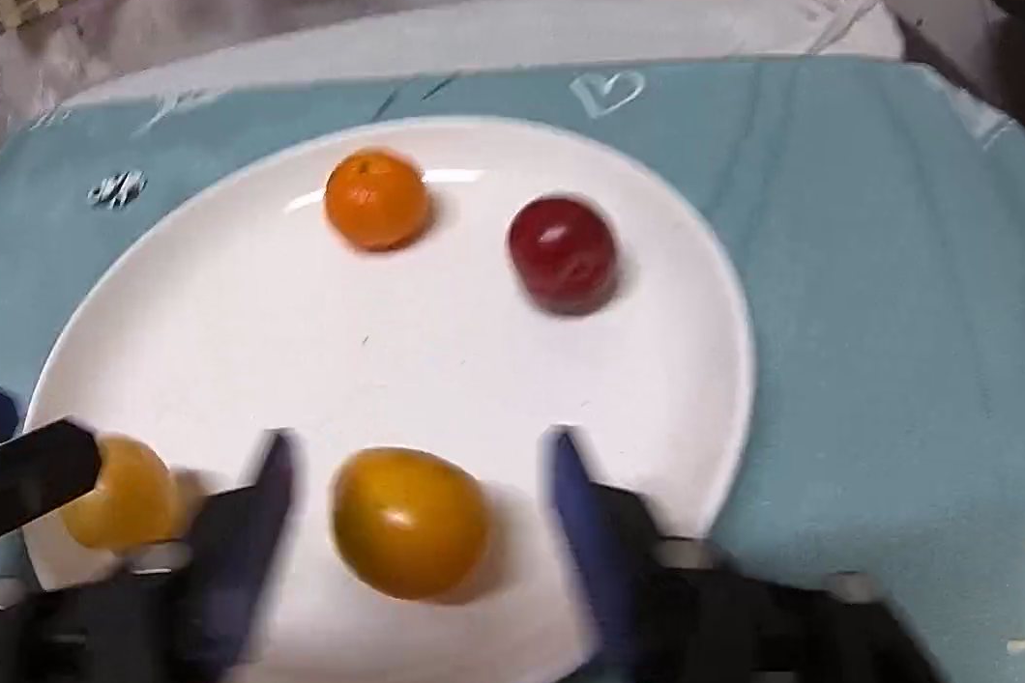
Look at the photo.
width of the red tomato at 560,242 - 4 cm
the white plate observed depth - 25 cm
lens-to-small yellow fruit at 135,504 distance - 15 cm
